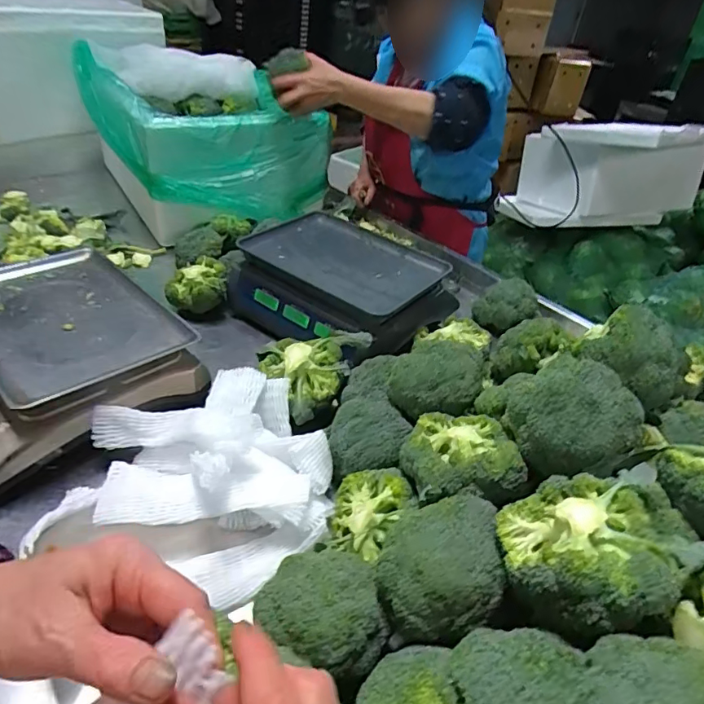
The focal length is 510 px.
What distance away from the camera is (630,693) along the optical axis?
302 mm

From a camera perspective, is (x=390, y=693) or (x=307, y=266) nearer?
(x=390, y=693)

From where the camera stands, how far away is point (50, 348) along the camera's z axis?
26.30 inches

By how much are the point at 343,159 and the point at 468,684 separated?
259.4cm

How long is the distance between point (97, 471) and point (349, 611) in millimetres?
393

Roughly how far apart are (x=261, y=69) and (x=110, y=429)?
916 mm

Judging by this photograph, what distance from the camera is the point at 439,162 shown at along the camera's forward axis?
115.7 cm

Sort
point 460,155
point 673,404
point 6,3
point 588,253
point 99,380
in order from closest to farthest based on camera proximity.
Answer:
point 99,380
point 673,404
point 460,155
point 6,3
point 588,253

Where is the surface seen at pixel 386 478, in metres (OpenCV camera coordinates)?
(0.039, 0.142, 0.577)

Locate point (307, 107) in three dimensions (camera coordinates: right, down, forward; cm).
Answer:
(-9.7, -53.3, 112.2)

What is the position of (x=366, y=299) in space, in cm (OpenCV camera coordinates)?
(2.3, -8.6, 83.8)

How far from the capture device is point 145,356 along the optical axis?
665 mm

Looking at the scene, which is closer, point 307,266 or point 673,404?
point 673,404

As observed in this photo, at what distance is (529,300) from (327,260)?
392mm

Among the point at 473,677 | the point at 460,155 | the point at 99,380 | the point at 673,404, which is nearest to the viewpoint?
the point at 473,677

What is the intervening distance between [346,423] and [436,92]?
70.3cm

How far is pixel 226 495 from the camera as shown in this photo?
1.882 feet

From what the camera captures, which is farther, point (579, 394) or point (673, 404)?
point (673, 404)

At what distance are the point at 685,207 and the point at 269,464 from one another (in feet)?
7.192

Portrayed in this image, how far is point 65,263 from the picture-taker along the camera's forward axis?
818mm

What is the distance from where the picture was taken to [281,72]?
3.413ft

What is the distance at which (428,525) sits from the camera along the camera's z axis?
469 mm

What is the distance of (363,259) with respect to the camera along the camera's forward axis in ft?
3.103
